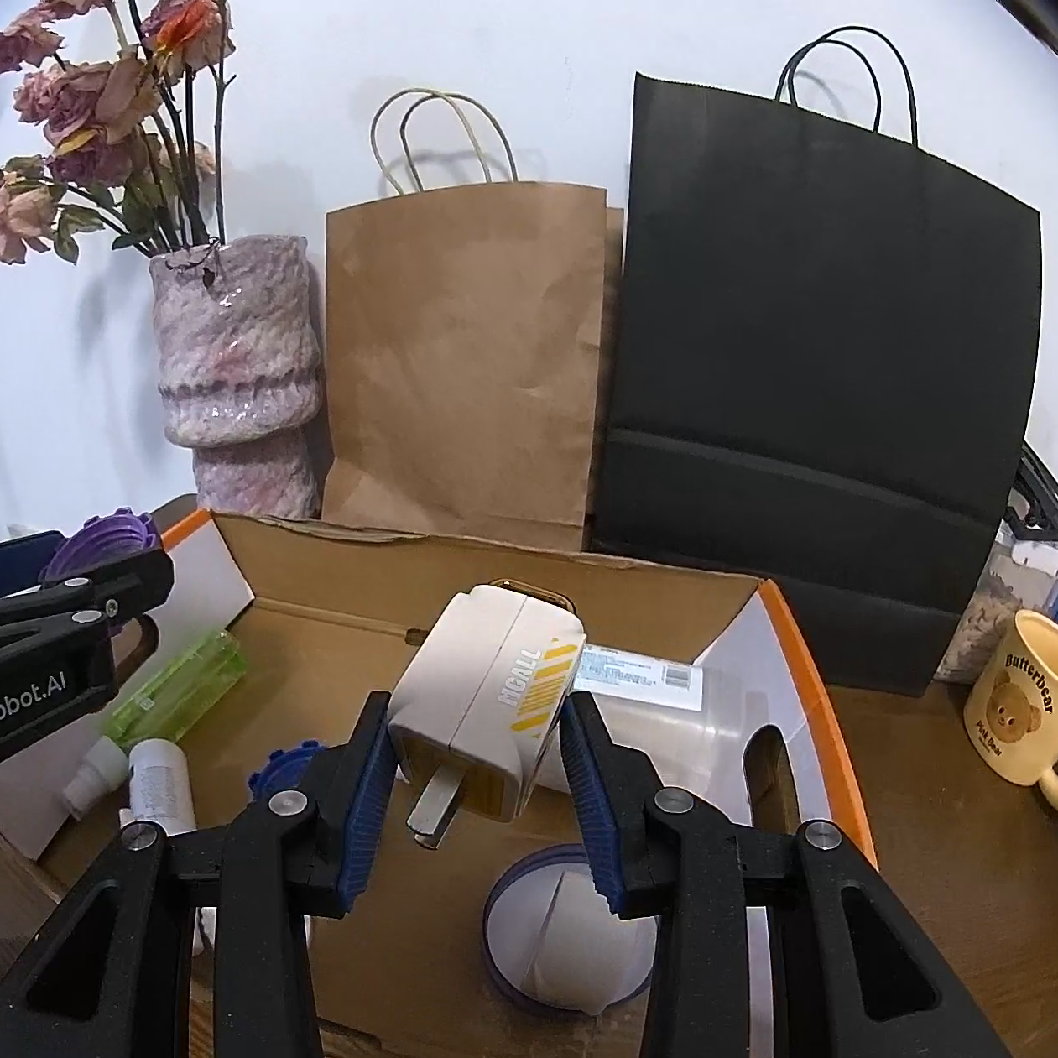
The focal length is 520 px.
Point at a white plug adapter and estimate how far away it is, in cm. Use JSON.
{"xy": [489, 672], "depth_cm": 10.6}
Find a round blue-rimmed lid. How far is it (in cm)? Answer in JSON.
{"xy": [565, 932], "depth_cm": 14.6}
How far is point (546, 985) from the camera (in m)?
0.130
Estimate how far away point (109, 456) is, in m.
0.543
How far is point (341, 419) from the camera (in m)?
0.363
